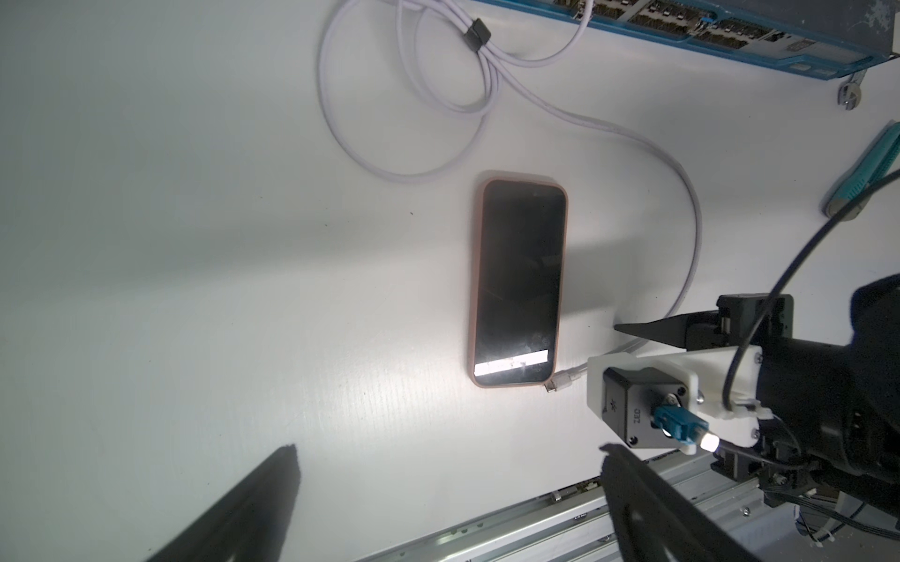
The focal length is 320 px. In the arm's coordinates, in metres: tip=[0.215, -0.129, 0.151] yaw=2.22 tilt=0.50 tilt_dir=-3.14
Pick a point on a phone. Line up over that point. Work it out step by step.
Phone: pixel (519, 282)
Spot straight below the gripper: (389, 339)
Offset right in the picture ≈ 0.098 m
Offset up in the picture ≈ 0.038 m
Picture right, in the arm's axes = (cos(yaw), sin(yaw)) = (cos(2.22), sin(2.22)) = (-0.605, 0.797)
Picture up, in the arm's axes = (-sin(yaw), cos(yaw)) = (-0.797, -0.605)
Move = offset right * picture right + offset up * picture up = 0.098 * (-0.605, 0.797) + 0.038 * (-0.797, -0.605) = (-0.090, 0.055) m
Goal = tip + move = (0.215, -0.129) + (-0.090, 0.055) = (0.125, -0.074) m
Distance to move = sqrt((-0.090)^2 + 0.055^2) = 0.105 m
Lined up to begin with (within 0.02 m)? 0.105 >= 0.02, so no
